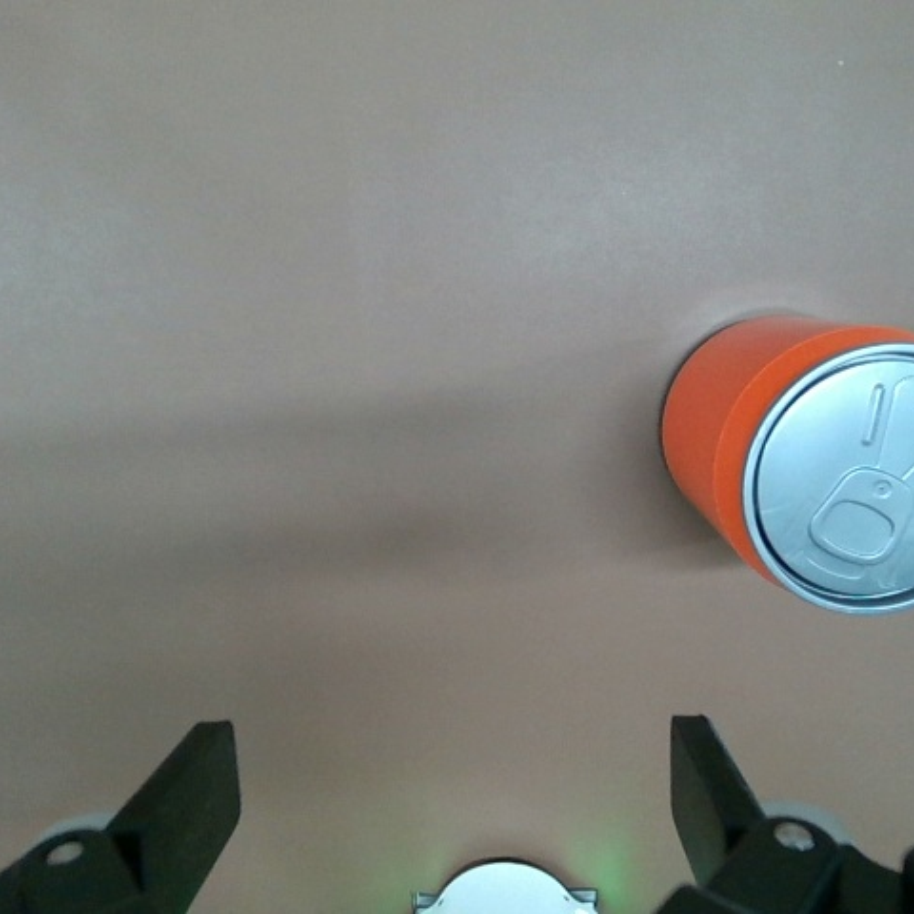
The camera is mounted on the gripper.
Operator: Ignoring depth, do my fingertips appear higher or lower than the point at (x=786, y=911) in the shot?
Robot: Higher.
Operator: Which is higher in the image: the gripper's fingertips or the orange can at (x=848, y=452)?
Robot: The orange can at (x=848, y=452).
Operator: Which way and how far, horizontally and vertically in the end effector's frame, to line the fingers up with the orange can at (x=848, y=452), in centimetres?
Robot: Right: 23.0 centimetres, up: 3.0 centimetres.
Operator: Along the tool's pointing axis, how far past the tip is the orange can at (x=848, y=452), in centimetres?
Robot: 30.2 centimetres.
